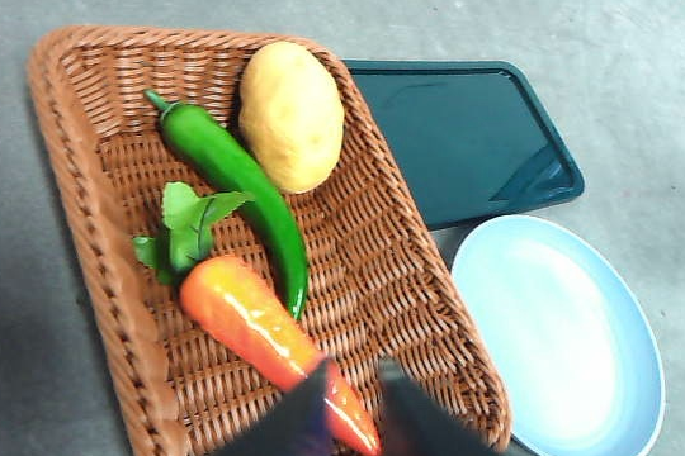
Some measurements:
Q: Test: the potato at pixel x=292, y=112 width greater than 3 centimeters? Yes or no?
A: Yes.
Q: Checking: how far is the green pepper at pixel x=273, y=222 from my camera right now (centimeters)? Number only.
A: 34
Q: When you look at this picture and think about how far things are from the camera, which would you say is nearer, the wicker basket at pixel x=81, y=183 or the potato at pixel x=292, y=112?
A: wicker basket
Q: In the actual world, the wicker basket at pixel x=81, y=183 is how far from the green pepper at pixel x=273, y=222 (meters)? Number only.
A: 0.11
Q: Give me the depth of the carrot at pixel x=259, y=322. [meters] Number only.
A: 0.29
